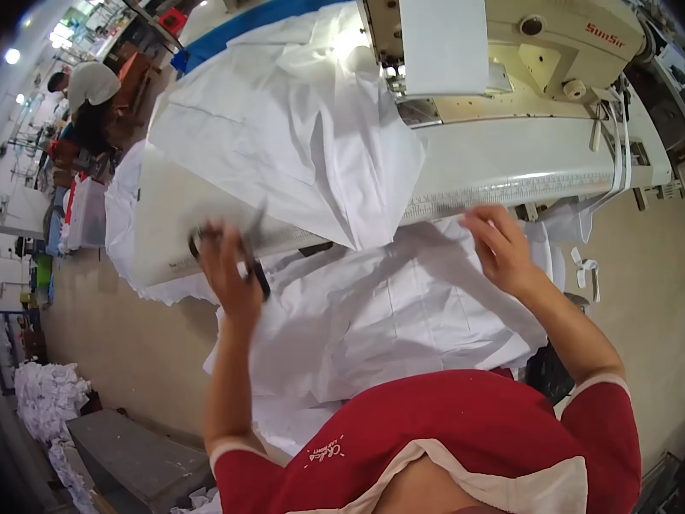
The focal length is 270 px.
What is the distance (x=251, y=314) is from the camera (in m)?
0.33

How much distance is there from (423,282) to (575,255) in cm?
96.1

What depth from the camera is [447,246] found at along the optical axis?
1.313ft

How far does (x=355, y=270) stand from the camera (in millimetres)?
469

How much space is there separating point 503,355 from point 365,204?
0.27 m

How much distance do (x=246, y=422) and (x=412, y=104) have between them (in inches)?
20.48

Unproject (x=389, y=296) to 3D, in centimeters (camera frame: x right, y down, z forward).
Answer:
(7.2, 6.1, 39.9)

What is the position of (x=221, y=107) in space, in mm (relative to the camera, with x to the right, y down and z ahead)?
(-233, -284, 408)

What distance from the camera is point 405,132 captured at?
32.0cm

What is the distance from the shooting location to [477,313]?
350 millimetres

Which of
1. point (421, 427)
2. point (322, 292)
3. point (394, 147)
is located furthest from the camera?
point (322, 292)

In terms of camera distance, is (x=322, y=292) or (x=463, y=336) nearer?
(x=463, y=336)

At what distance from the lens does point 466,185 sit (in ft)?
1.00

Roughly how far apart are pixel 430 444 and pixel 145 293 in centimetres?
126.2

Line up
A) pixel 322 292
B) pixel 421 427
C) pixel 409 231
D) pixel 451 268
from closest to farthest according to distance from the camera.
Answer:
pixel 421 427 → pixel 451 268 → pixel 409 231 → pixel 322 292

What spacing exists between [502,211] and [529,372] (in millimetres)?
490

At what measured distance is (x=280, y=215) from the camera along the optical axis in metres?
0.36

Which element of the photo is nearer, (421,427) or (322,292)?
(421,427)

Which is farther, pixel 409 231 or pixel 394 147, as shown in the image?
pixel 409 231

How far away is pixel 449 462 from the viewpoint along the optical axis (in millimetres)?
155

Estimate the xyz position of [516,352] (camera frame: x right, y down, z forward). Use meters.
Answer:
(0.242, 0.132, 0.294)

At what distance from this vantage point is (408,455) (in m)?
0.18

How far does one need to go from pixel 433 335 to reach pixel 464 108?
332 millimetres
